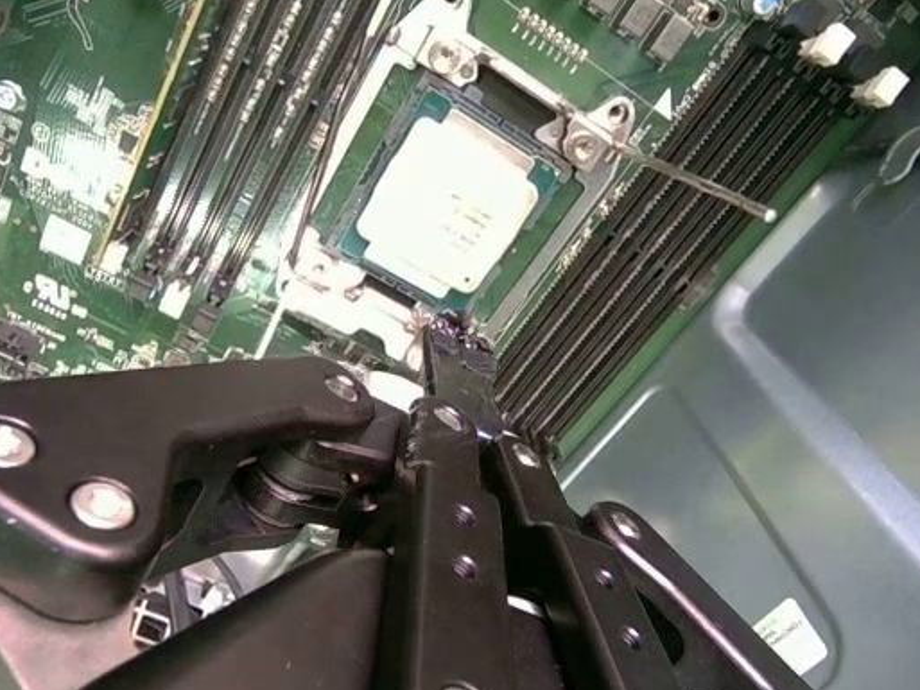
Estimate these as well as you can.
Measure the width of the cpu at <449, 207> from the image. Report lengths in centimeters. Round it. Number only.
4

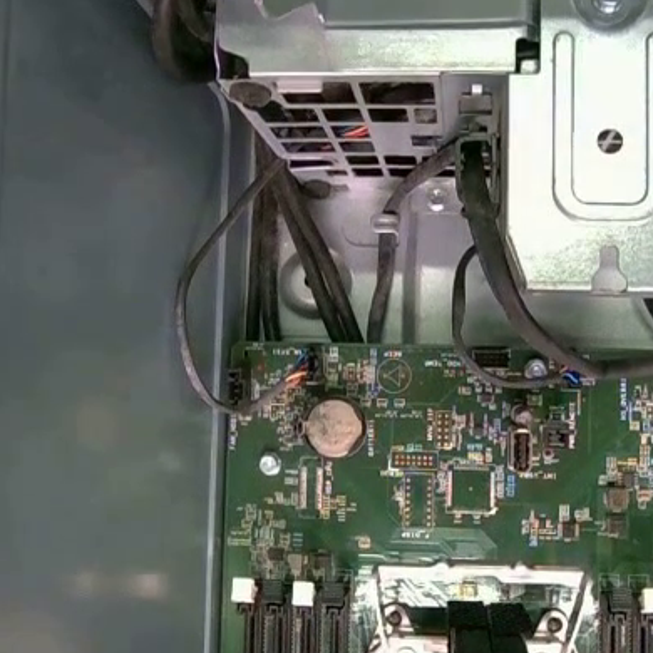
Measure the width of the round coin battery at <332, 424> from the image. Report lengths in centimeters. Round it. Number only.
2

